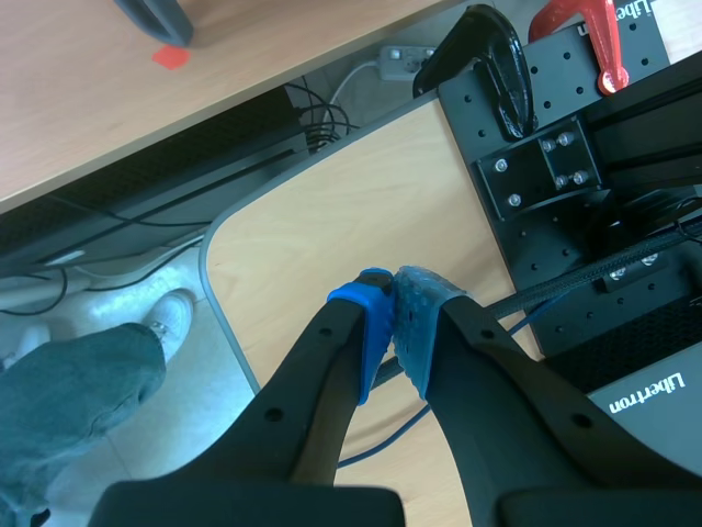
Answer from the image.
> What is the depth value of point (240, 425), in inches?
Depth: 2.6 in.
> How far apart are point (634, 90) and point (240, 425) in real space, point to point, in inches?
approx 11.1 in
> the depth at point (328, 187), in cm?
About 35.4 cm from the camera.
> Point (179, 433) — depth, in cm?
About 110.3 cm from the camera.
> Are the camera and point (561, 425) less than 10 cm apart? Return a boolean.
True
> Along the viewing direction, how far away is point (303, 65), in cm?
About 36.3 cm.
